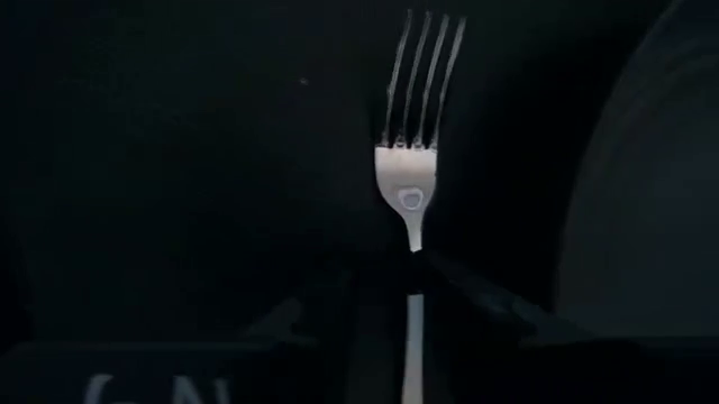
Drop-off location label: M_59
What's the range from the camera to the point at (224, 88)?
9.8 cm
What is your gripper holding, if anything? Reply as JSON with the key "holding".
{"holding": "fork"}
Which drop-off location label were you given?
M_59
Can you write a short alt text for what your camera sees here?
Silver fork against a dark background
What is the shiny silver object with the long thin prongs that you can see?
It is a metal fork.
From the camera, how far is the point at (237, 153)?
10.1 cm
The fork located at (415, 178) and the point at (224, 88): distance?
6.0 cm
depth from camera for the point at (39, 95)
8.8 cm
